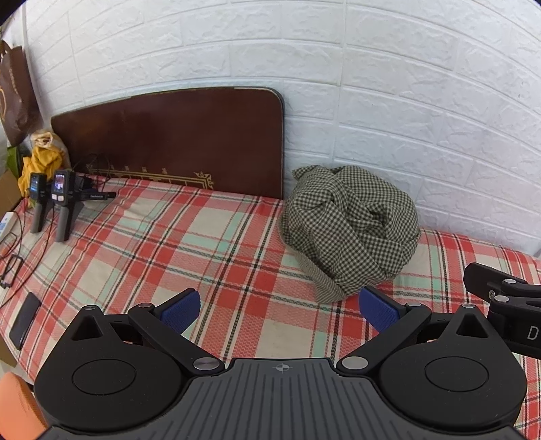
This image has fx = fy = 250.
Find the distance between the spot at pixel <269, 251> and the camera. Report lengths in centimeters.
I'd say 45.3 cm.
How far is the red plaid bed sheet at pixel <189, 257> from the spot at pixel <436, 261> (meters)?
Around 0.473 m.
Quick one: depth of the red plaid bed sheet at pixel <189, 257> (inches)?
17.6 in, roughly.
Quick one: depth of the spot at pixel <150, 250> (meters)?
The spot at pixel <150, 250> sits about 0.455 m away.
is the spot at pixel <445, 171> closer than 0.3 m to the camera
No.
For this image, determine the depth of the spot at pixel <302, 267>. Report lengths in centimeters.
Approximately 42.4 cm.
